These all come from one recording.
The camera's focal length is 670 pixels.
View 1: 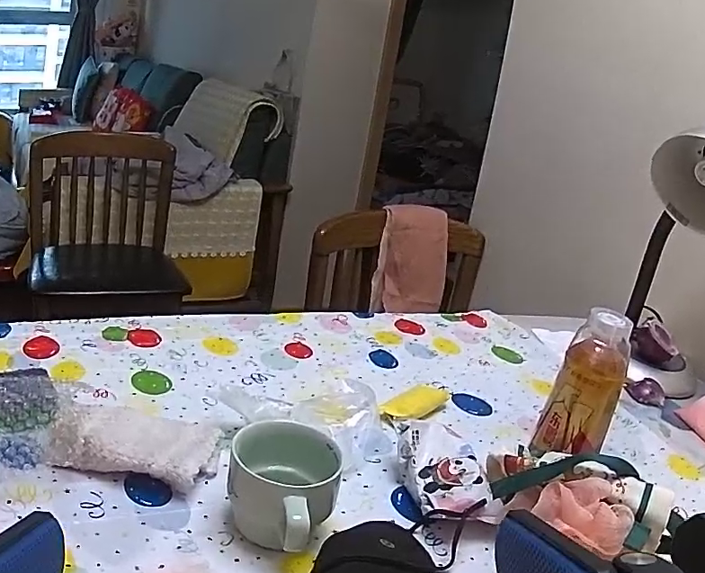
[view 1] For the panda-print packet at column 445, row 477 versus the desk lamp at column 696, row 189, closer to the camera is the panda-print packet.
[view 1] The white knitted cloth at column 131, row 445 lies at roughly 532 millimetres from the camera.
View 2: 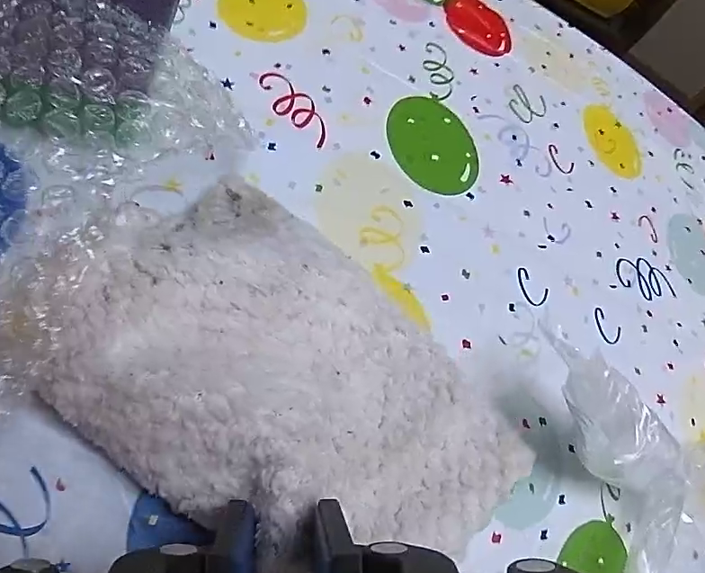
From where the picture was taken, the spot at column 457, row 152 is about 278 millimetres away.
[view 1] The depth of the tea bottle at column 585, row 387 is 594 millimetres.
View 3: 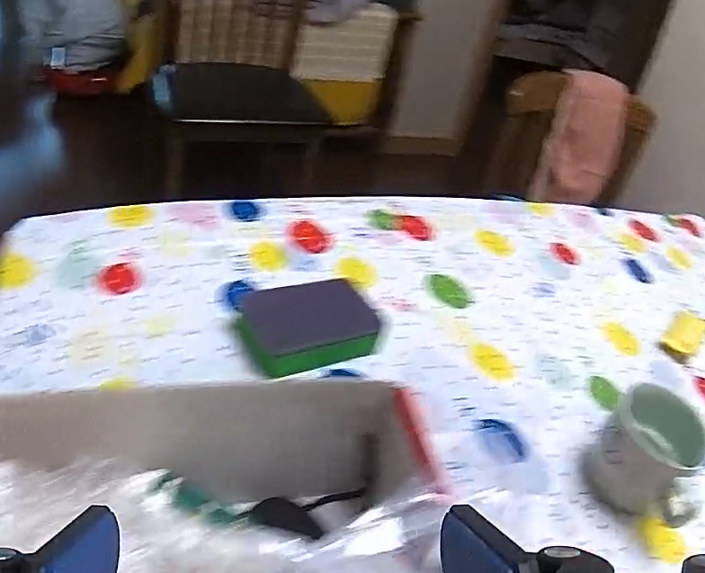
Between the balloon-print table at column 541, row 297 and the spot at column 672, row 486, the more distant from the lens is the balloon-print table at column 541, row 297.
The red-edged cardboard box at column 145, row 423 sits 344 millimetres from the camera.
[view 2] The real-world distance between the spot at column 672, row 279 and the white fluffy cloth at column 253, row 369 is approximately 234 millimetres.
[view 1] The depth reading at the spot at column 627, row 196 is 1192 millimetres.
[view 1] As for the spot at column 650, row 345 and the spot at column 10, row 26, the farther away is the spot at column 10, row 26.
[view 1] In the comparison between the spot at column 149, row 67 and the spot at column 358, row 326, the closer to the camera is the spot at column 358, row 326.
